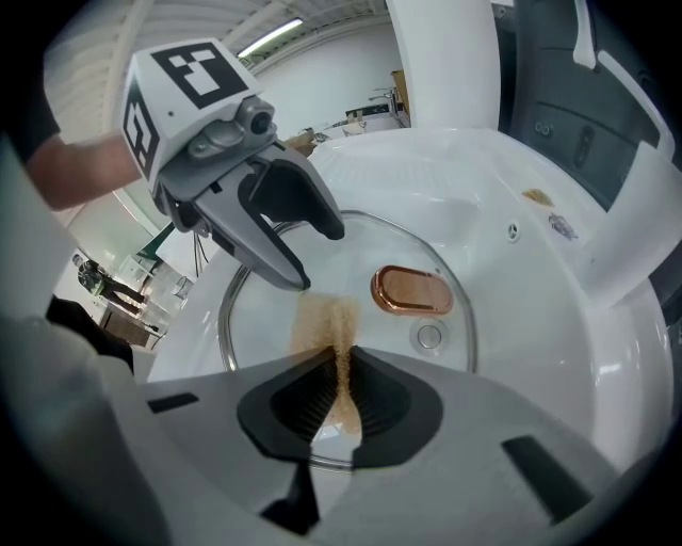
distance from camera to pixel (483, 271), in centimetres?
It's roughly 20.1 centimetres from the lens.

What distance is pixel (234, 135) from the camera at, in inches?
3.0 inches from the camera.

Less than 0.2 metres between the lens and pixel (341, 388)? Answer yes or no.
Yes

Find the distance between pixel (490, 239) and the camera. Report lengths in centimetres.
Looks like 18.7 centimetres.

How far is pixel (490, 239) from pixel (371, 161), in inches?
My estimate is 12.1 inches.

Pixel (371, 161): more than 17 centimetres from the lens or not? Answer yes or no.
Yes

